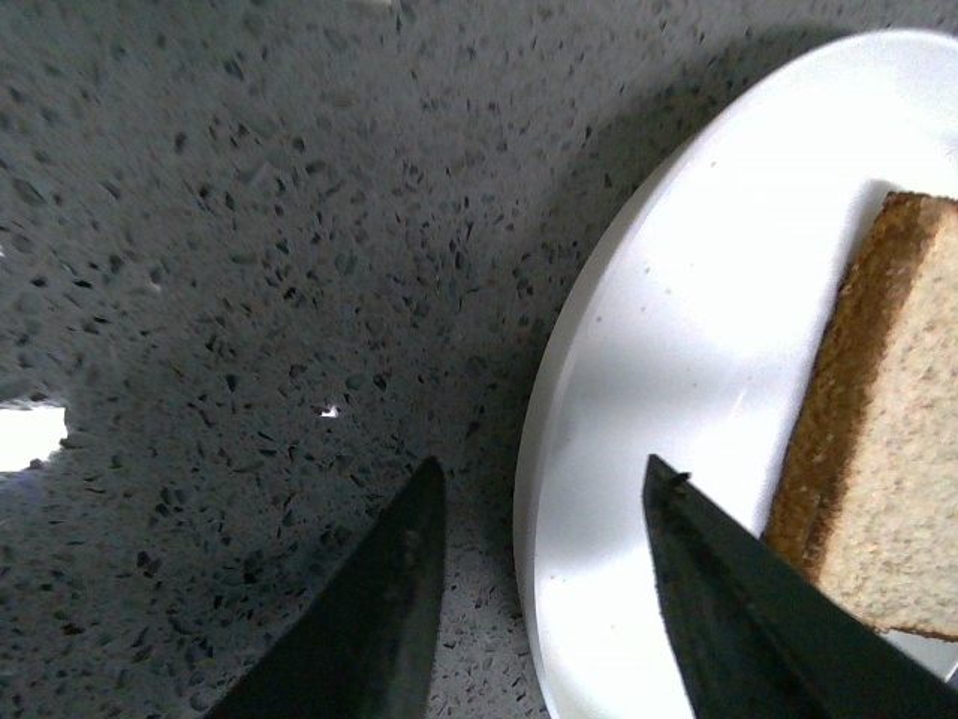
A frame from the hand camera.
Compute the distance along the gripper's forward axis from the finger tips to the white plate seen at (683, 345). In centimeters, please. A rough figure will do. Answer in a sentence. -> The white plate seen at (683, 345) lies ahead of the gripper tips, along the gripper axis, by 3 cm.
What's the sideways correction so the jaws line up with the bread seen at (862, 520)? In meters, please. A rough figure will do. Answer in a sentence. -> The left/right gap between the gripper fingers and the bread seen at (862, 520) measures 0.08 m right.
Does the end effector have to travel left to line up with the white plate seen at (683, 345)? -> nope
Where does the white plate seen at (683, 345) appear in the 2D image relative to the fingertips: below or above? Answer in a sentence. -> The white plate seen at (683, 345) appears above the fingertips in the 2D image.
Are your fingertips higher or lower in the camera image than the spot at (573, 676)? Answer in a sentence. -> The fingertips are higher in the camera image.
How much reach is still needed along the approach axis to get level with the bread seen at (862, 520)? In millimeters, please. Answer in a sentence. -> To be level with the bread seen at (862, 520), the gripper must still advance 24 mm.
